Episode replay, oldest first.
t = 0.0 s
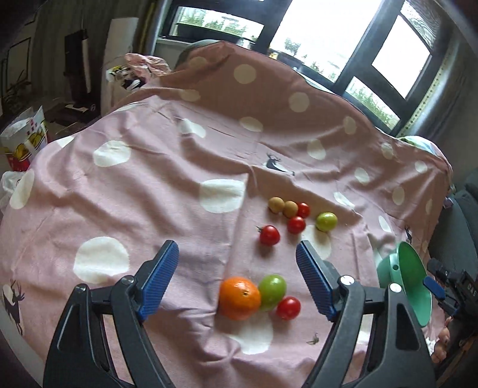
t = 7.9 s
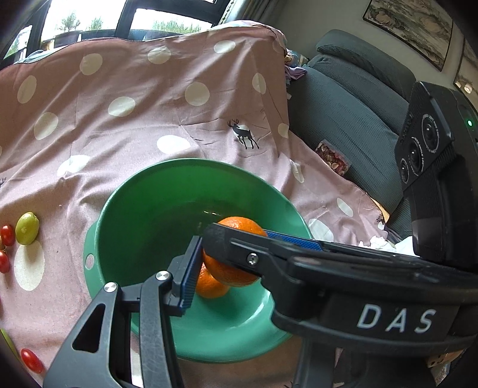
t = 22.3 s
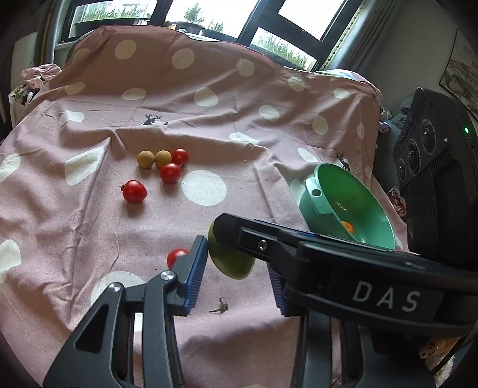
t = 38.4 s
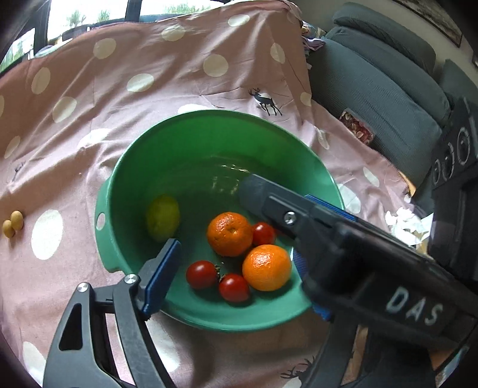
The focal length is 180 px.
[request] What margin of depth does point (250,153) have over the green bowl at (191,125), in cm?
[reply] 4.8 cm.
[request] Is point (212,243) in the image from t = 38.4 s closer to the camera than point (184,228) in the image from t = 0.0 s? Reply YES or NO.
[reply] YES.
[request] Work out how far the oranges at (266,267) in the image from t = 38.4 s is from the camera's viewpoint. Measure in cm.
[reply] 14.8 cm.
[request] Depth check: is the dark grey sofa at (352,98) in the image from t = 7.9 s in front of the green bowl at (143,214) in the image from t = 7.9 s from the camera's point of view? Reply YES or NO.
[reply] NO.
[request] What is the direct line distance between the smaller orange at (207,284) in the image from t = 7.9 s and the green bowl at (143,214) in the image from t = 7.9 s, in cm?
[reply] 10.3 cm.
